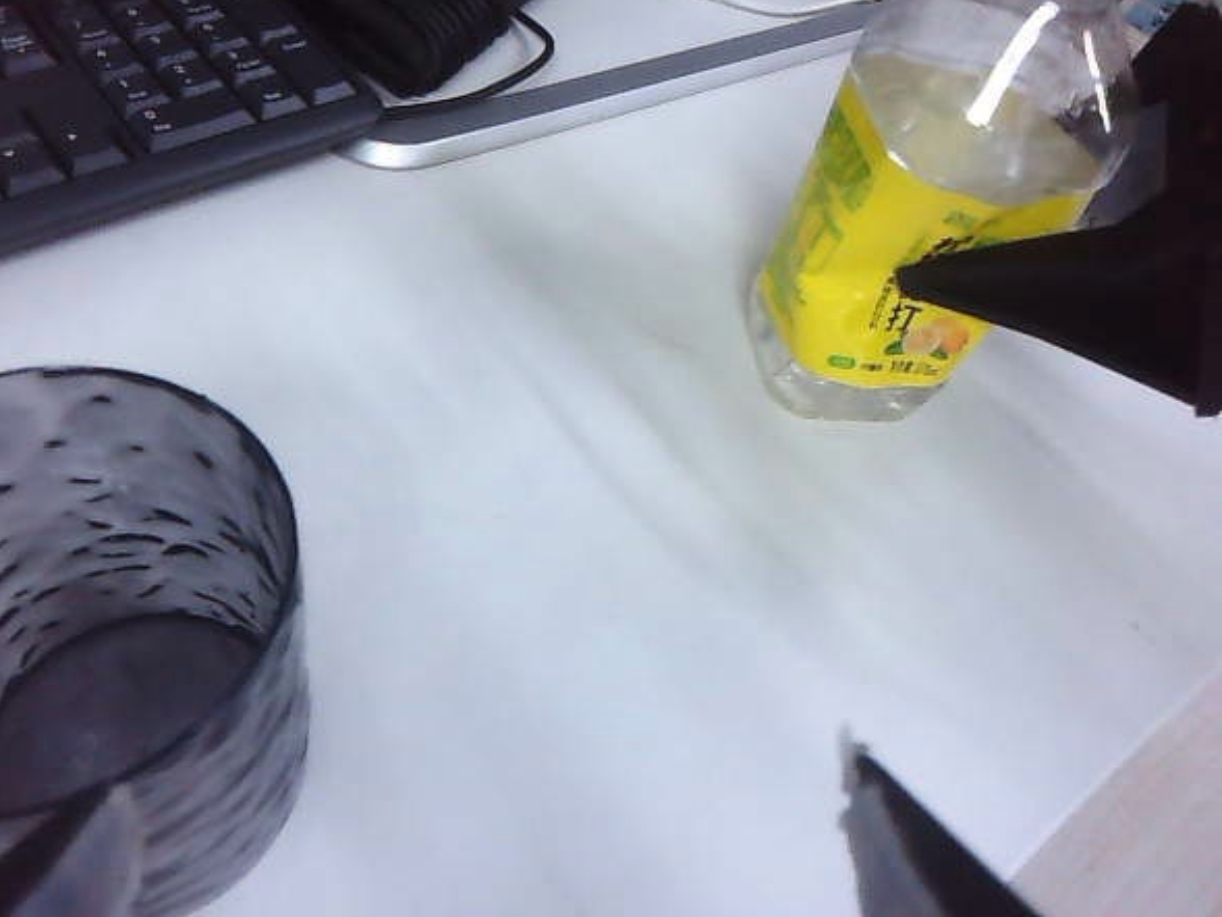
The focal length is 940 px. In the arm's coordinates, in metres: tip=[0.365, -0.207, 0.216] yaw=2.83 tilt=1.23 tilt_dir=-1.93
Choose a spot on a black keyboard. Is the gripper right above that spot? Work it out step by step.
Black keyboard: pixel (98, 81)
Where the gripper would land: below the picture
Offset right in the picture ≈ -0.147 m
Offset up in the picture ≈ 0.263 m
Picture right, in the arm's axes = (cos(yaw), sin(yaw)) = (cos(2.83), sin(2.83)) = (-0.952, 0.307)
Picture up, in the arm's axes = (-sin(yaw), cos(yaw)) = (-0.307, -0.952)
Move = offset right * picture right + offset up * picture up = -0.147 * (-0.952, 0.307) + 0.263 * (-0.307, -0.952) = (0.059, -0.296) m
New position = tip + move = (0.365, -0.207) + (0.059, -0.296) = (0.424, -0.503) m
Distance to move = sqrt(0.059^2 + (-0.296)^2) = 0.302 m
Lined up (within 0.02 m)? 0.302 >= 0.02, so no
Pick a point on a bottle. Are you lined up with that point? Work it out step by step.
Bottle: pixel (984, 108)
Where the gripper would land: below the picture
Offset right in the picture ≈ 0.105 m
Offset up in the picture ≈ 0.170 m
Picture right, in the arm's axes = (cos(yaw), sin(yaw)) = (cos(2.83), sin(2.83)) = (-0.952, 0.307)
Picture up, in the arm's axes = (-sin(yaw), cos(yaw)) = (-0.307, -0.952)
Move = offset right * picture right + offset up * picture up = 0.105 * (-0.952, 0.307) + 0.170 * (-0.307, -0.952) = (-0.152, -0.130) m
New position = tip + move = (0.365, -0.207) + (-0.152, -0.130) = (0.213, -0.337) m
Distance to move = sqrt((-0.152)^2 + (-0.130)^2) = 0.200 m
Lined up (within 0.02 m)? 0.200 >= 0.02, so no
